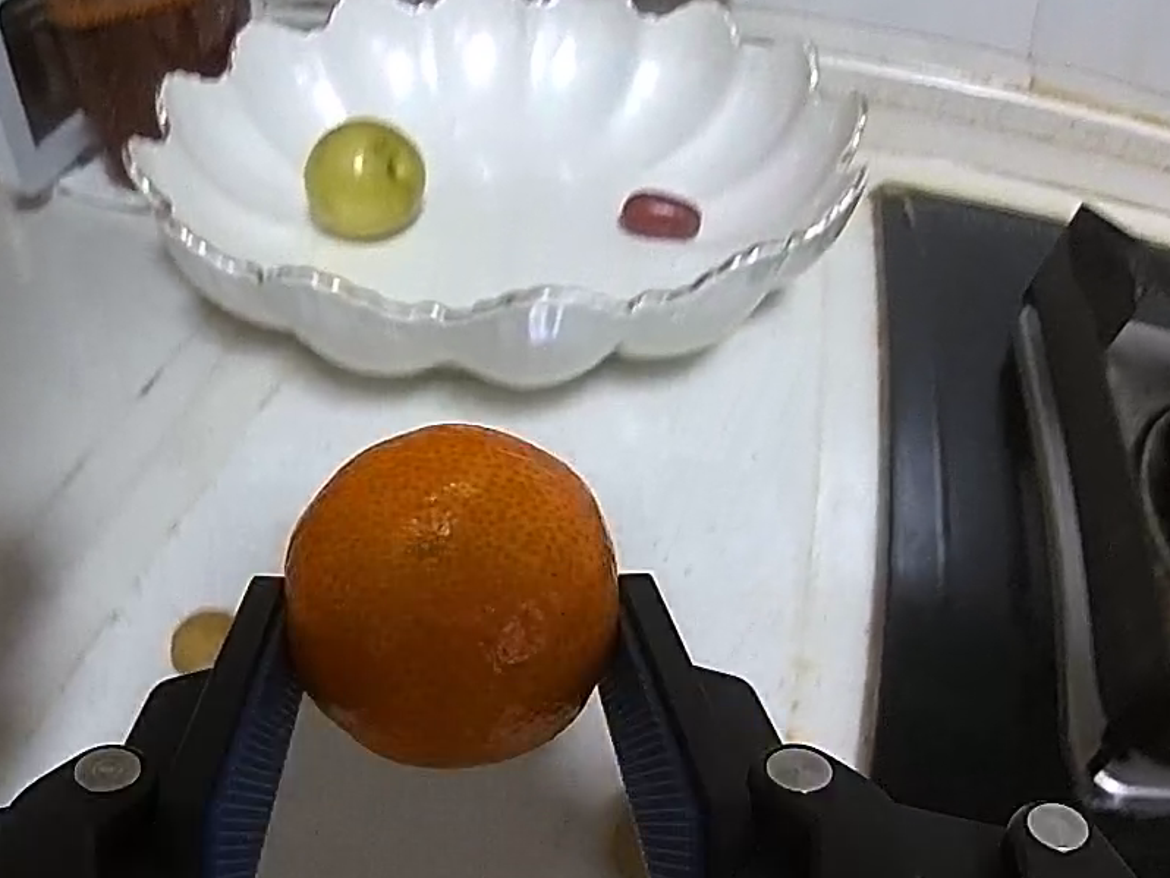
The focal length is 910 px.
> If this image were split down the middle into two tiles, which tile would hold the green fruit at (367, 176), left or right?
Left.
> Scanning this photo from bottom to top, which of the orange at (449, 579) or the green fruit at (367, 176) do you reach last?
The green fruit.
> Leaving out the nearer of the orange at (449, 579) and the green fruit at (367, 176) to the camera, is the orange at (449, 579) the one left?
No.
